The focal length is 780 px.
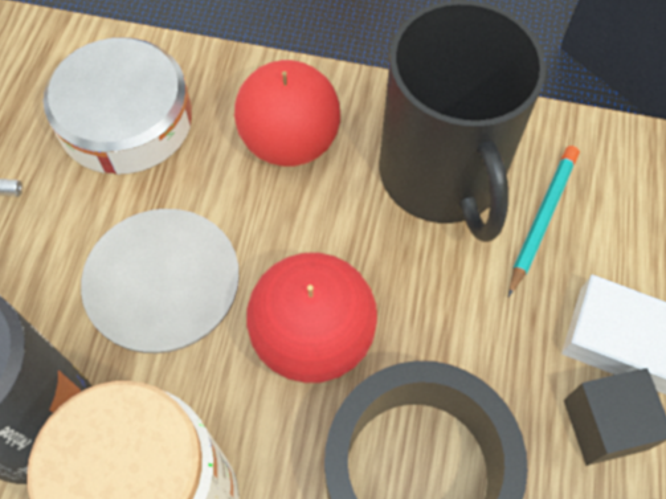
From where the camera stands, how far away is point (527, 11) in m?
1.541

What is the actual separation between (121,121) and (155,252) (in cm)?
8.1

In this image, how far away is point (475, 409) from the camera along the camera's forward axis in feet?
1.302

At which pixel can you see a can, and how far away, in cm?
(118, 105), 47.8 cm

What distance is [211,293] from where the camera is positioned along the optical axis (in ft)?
1.510

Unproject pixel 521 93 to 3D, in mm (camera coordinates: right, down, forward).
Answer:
(107, -89, 440)

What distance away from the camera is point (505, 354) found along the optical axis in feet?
1.472

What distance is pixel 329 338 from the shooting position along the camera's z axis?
1.284 feet

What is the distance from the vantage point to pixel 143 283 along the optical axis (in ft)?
1.518

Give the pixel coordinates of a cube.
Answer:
(617,416)

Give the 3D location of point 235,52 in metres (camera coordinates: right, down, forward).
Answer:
(-0.067, -0.135, 0.539)

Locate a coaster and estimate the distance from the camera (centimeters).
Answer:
[160,281], 46.3 centimeters

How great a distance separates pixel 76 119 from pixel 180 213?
0.082m

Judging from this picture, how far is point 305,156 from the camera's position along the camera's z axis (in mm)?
470

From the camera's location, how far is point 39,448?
0.988ft
